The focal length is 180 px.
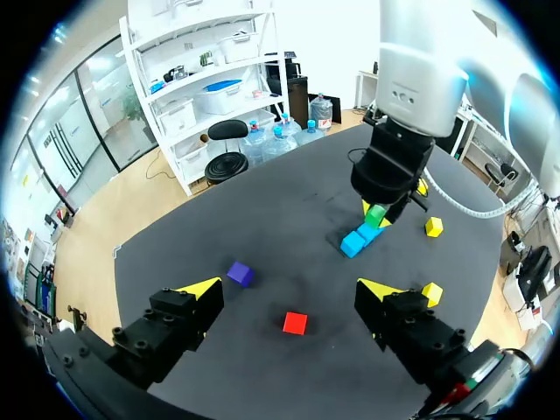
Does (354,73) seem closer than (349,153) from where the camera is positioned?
No

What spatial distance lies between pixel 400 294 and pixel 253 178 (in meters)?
0.434

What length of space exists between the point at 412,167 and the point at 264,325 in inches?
11.65

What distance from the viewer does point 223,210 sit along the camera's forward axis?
0.400 m

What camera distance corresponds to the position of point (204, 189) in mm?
1533

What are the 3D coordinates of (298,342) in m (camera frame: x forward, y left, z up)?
(0.229, -0.015, -0.194)

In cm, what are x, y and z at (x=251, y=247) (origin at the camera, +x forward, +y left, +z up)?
(33.9, 7.0, -6.3)

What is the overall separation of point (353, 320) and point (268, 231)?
0.228 m

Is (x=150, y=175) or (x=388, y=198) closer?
(x=388, y=198)

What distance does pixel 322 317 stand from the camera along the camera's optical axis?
0.826ft

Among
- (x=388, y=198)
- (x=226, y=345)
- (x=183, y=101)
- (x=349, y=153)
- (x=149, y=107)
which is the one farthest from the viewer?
(x=183, y=101)

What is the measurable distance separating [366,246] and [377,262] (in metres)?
0.039

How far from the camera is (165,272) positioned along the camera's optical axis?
308mm

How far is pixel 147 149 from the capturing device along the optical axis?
8.174 feet

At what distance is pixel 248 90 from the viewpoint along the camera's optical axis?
1.558 metres

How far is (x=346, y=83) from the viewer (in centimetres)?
208.4

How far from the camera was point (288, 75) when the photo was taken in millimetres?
1490

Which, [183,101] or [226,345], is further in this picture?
[183,101]

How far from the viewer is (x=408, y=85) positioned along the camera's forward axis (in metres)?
0.106

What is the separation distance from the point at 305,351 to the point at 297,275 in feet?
0.428

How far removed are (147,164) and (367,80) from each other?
3.582 meters

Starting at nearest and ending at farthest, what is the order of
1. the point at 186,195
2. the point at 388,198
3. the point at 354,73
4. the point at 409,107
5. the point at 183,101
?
the point at 409,107
the point at 388,198
the point at 183,101
the point at 186,195
the point at 354,73

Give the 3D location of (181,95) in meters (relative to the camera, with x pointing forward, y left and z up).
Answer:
(1.201, 0.967, 1.068)
